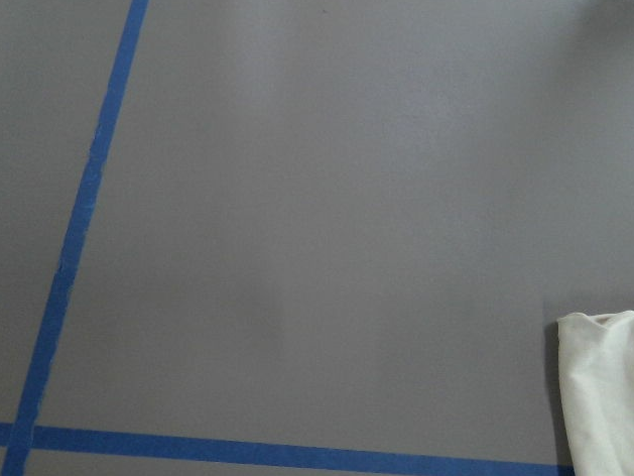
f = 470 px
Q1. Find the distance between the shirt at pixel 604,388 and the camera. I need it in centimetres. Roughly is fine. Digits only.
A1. 27

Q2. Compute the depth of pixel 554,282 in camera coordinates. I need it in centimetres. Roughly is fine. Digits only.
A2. 29

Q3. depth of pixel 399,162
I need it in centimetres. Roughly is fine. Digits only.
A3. 30

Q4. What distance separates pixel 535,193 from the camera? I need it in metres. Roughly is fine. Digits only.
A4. 0.31

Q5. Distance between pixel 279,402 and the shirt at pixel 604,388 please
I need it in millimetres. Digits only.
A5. 190

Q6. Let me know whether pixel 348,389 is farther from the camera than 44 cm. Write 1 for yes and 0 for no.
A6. 0

